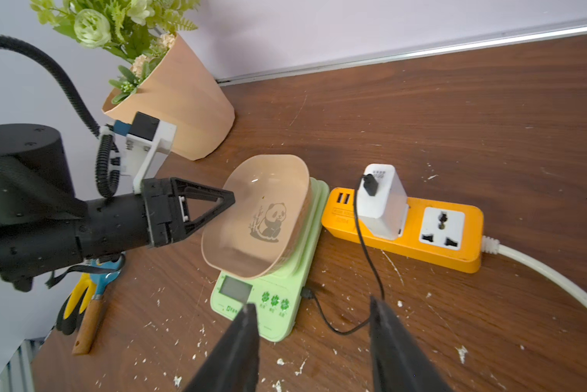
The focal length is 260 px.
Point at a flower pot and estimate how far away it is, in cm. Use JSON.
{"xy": [181, 96], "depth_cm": 48.0}
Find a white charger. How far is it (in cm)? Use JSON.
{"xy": [384, 207], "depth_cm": 21.9}
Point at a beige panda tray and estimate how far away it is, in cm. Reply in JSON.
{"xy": [248, 242], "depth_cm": 34.1}
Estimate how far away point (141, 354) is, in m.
0.385
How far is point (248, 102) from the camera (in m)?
0.613
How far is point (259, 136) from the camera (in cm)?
51.6
